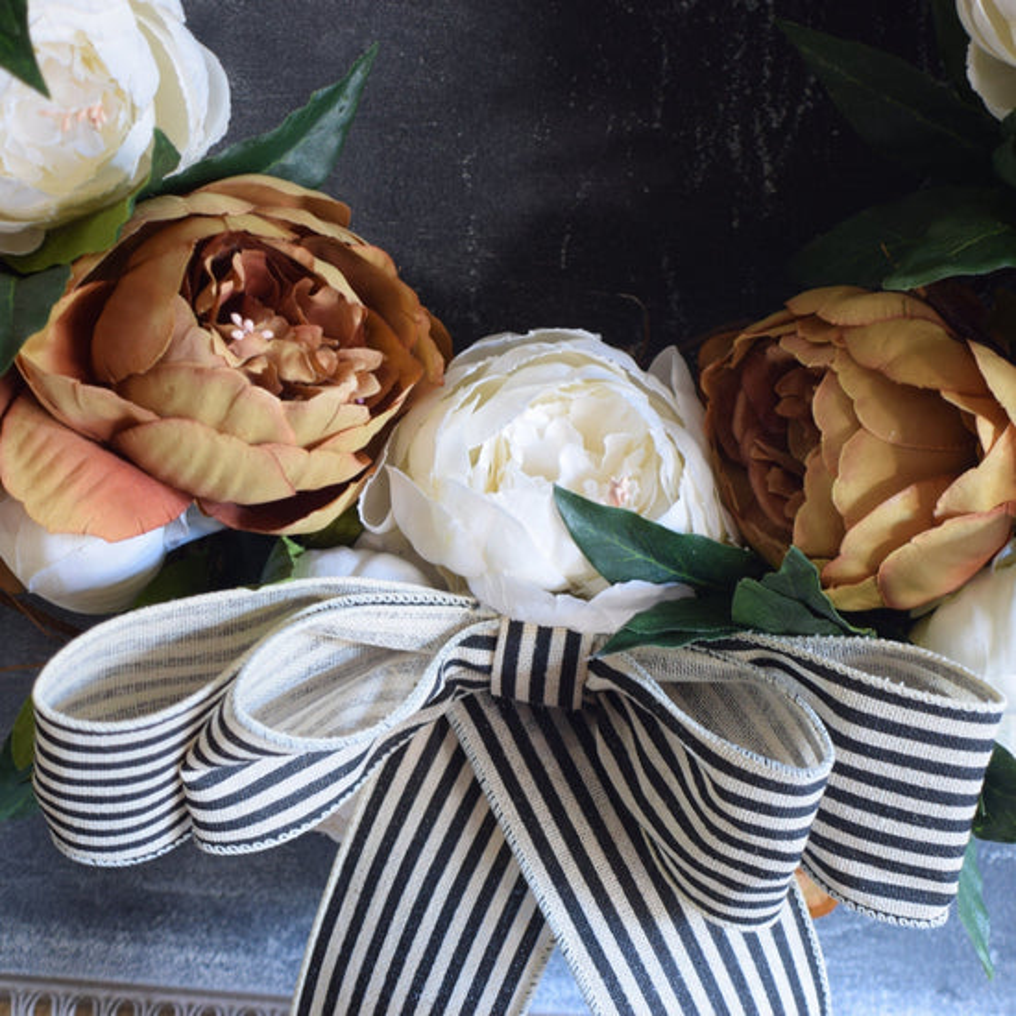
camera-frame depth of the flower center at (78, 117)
That's 0.416 meters.

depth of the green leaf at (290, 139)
That's 0.464 meters.

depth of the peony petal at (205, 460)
That's 0.425 meters.

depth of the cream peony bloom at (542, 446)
That's 0.453 meters.

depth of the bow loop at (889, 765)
That's 0.438 meters.

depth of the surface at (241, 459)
That's 0.422 meters.

